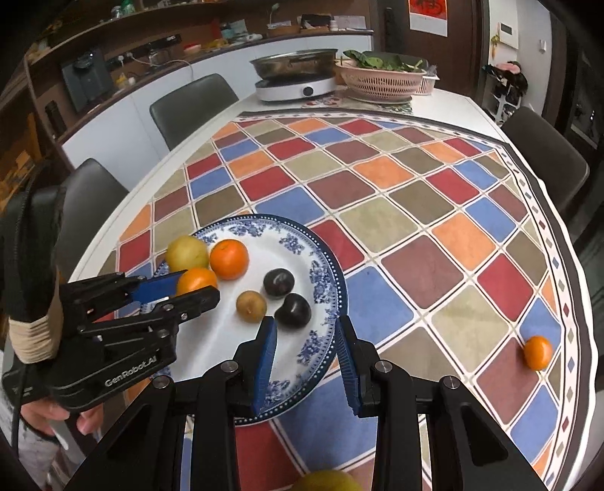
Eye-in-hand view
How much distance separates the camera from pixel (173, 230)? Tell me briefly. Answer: About 0.292 m from the camera.
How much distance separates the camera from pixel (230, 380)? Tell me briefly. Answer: About 0.070 m from the camera.
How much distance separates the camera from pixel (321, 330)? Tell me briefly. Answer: About 0.179 m from the camera.
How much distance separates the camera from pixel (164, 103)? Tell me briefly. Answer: About 0.551 m from the camera.
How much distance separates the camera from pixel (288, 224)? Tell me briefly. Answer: About 0.246 m from the camera.
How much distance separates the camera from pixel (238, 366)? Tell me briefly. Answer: About 0.076 m from the camera.
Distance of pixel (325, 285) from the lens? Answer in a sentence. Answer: Pixel (325, 285) sits about 0.201 m away.
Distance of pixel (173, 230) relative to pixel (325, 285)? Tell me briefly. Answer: Looks like 0.233 m.
